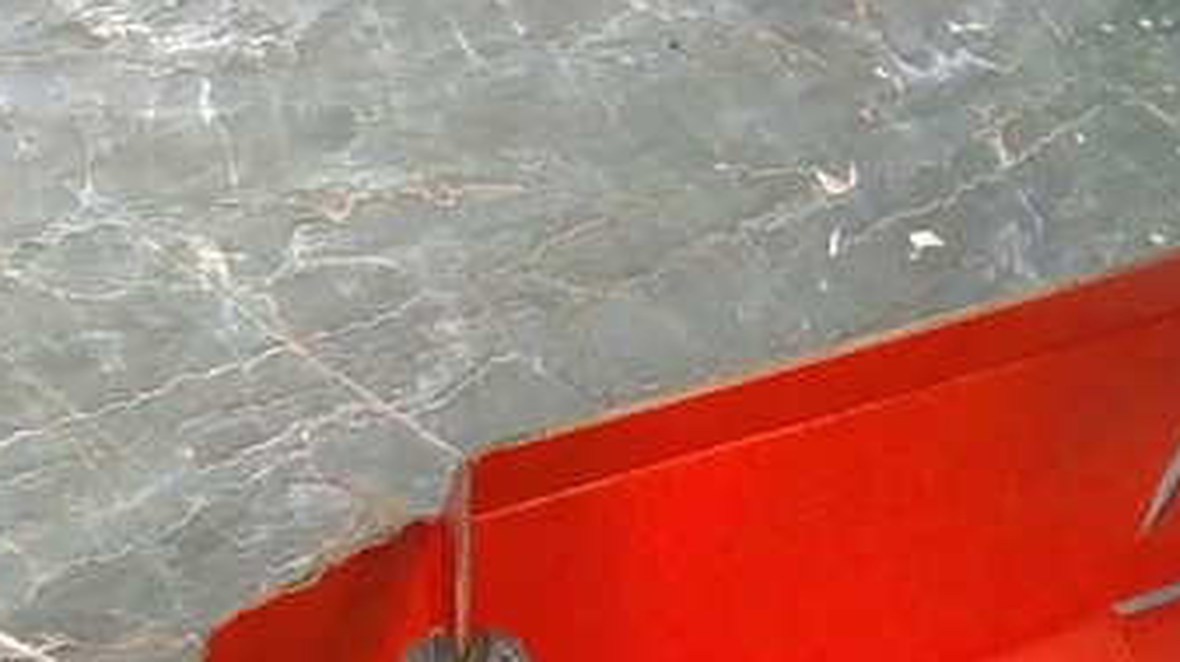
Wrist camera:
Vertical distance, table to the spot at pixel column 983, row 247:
0 inches
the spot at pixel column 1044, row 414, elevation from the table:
3 inches
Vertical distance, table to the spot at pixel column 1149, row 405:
3 inches
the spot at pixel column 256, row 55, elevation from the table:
0 inches
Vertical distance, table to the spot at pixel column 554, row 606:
3 inches
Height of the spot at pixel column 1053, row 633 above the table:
1 inch
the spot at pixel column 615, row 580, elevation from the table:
3 inches
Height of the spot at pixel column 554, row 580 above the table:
3 inches
